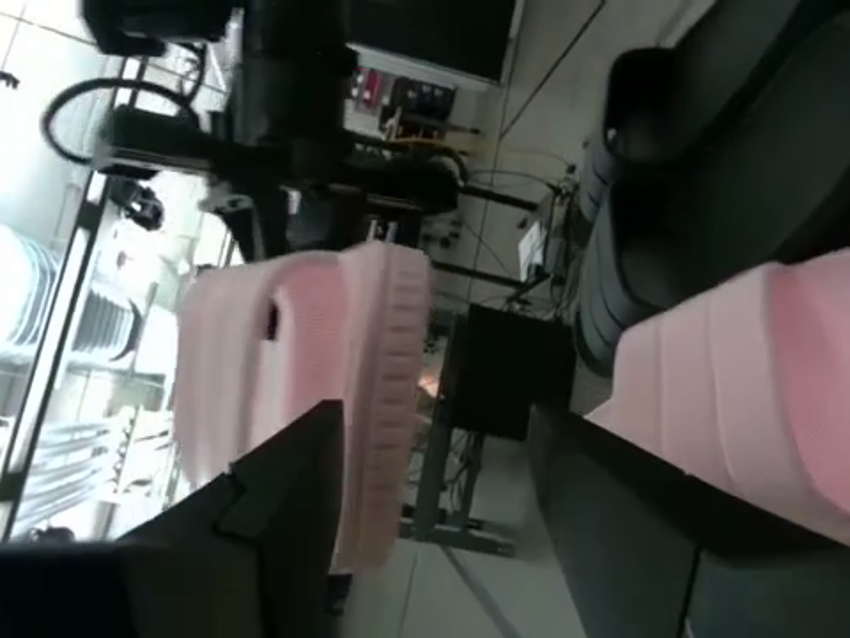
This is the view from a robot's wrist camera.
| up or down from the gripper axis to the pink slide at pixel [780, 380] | Down |
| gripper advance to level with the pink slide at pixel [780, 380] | 7 cm |
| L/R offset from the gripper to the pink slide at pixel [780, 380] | Right 12 cm |
